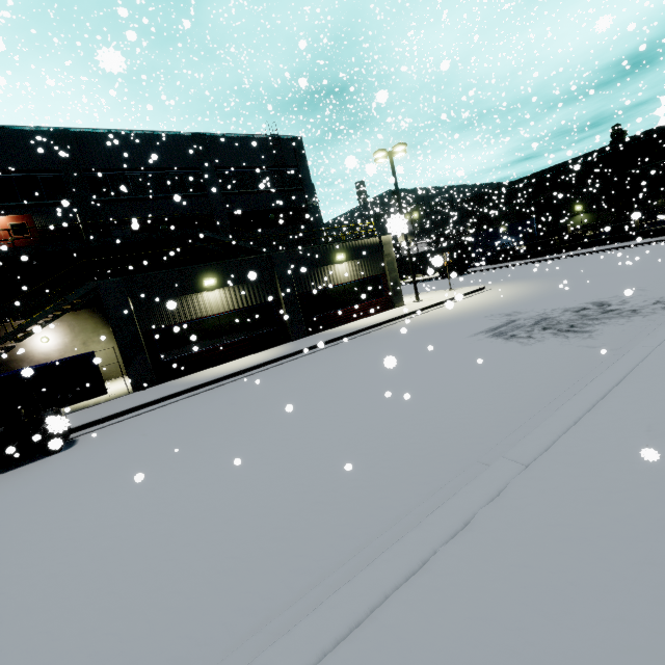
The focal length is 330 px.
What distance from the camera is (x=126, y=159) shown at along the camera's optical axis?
70.1ft

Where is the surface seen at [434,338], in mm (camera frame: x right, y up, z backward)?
(3937, -220, -12789)

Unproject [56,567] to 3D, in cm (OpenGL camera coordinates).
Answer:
(-387, -330, -466)

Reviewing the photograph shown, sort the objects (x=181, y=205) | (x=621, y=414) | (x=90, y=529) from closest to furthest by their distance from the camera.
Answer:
(x=621, y=414) < (x=90, y=529) < (x=181, y=205)

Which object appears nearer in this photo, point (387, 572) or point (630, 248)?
point (387, 572)

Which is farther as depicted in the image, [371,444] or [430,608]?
[371,444]

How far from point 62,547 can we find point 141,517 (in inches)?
44.2

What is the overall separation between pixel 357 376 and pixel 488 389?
3996mm

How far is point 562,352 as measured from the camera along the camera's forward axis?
27.2 feet

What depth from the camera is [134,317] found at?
1463 cm

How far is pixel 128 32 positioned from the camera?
5414 millimetres

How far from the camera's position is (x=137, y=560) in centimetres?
443

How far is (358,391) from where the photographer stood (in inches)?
351

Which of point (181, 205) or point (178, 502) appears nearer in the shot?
point (178, 502)

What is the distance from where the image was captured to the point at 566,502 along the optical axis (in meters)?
3.42

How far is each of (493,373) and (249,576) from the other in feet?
21.8

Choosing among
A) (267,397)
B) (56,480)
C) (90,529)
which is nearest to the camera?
(90,529)

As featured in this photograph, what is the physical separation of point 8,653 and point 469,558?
15.9ft

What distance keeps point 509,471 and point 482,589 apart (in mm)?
1637

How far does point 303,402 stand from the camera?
903 cm

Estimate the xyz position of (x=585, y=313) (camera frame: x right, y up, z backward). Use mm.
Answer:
(8662, 658, -11383)

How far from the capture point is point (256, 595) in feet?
11.4

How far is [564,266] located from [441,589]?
97.6 ft
